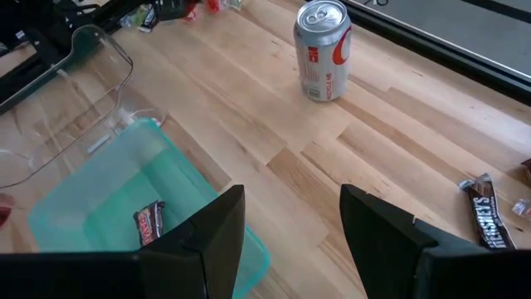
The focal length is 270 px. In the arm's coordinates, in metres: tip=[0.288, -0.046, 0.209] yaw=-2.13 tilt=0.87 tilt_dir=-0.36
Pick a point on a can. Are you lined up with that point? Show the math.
Can: pixel (321, 28)
Going straight down, the gripper lands at: (326, 256)
Gap right in the image ≈ 0.021 m
Gap up in the image ≈ 0.213 m
Image right, in the arm's axes = (cos(yaw), sin(yaw)) = (cos(-2.13), sin(-2.13)) = (-0.531, -0.848)
Image up, in the arm's axes = (-sin(yaw), cos(yaw)) = (0.848, -0.531)
Move = gap right * image right + gap up * image up = 0.021 * (-0.531, -0.848) + 0.213 * (0.848, -0.531) = (0.169, -0.131) m
Goal = tip + move = (0.288, -0.046) + (0.169, -0.131) = (0.457, -0.177) m
Distance to move = sqrt(0.169^2 + (-0.131)^2) = 0.214 m
Lined up (within 0.02 m)? 0.214 >= 0.02, so no
